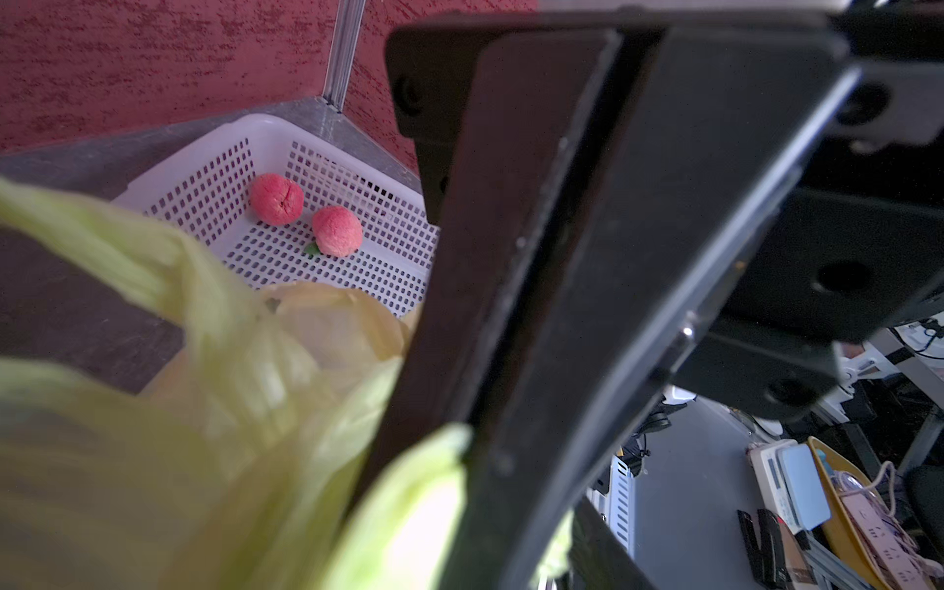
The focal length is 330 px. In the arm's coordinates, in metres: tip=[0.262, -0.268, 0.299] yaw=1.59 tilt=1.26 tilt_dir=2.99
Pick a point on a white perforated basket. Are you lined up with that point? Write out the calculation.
White perforated basket: pixel (205, 188)
Spot straight below the gripper: (315, 575)
Error right in the picture ≈ -0.213 m
Error up in the picture ≈ 0.295 m
Picture right, in the arm's axes = (cos(yaw), sin(yaw)) = (cos(1.59), sin(1.59)) = (-0.019, 1.000)
Picture up, in the arm's axes = (-sin(yaw), cos(yaw)) = (-1.000, -0.019)
Move = error right * picture right + error up * picture up = -0.213 * (-0.019, 1.000) + 0.295 * (-1.000, -0.019) = (-0.291, -0.219) m
Goal = tip + move = (0.262, -0.268) + (-0.291, -0.219) = (-0.029, -0.487) m
Distance to move = sqrt((-0.291)^2 + (-0.219)^2) = 0.364 m
Lined up (within 0.02 m)? 0.364 >= 0.02, so no
